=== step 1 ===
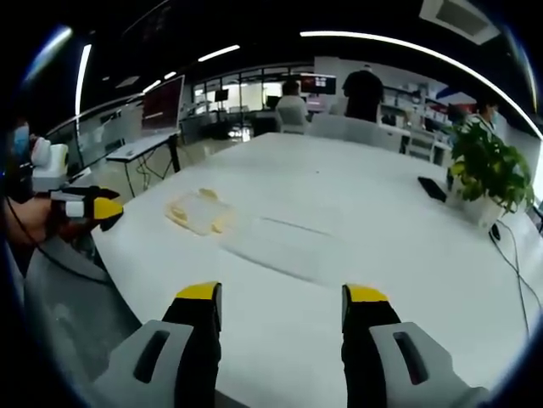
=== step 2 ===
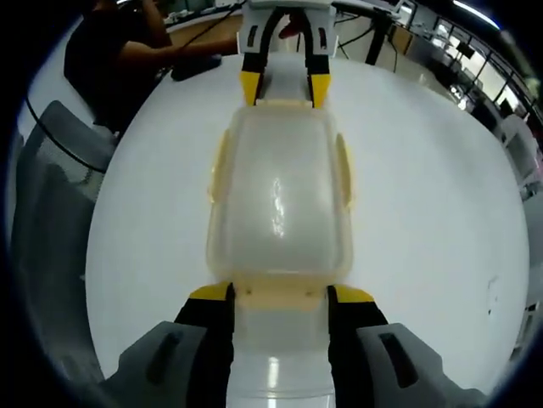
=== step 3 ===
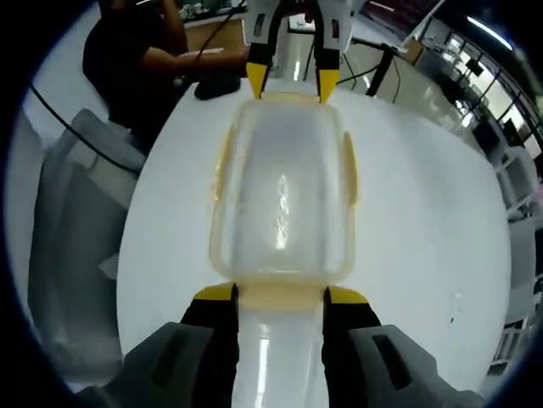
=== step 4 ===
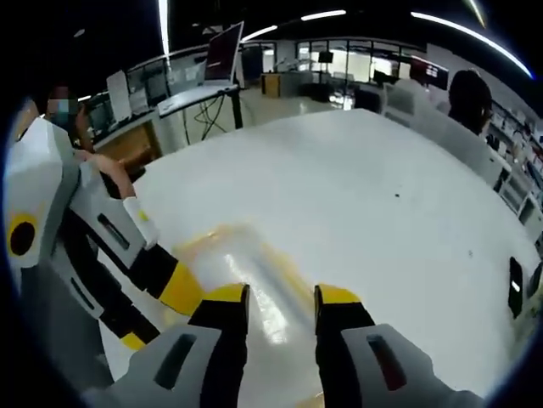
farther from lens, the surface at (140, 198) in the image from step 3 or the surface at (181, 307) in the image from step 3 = The surface at (140, 198) in the image from step 3
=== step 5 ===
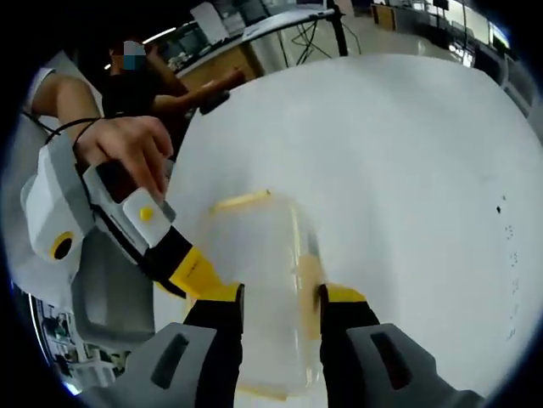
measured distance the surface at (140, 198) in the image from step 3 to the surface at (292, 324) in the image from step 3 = 28.3 centimetres
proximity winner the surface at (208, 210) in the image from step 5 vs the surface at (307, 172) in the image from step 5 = The surface at (307, 172) in the image from step 5
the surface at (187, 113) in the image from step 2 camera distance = 19.0 centimetres
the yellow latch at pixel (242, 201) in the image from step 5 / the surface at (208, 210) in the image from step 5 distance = 6.4 centimetres
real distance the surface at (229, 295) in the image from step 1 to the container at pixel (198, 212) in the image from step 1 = 23.3 centimetres
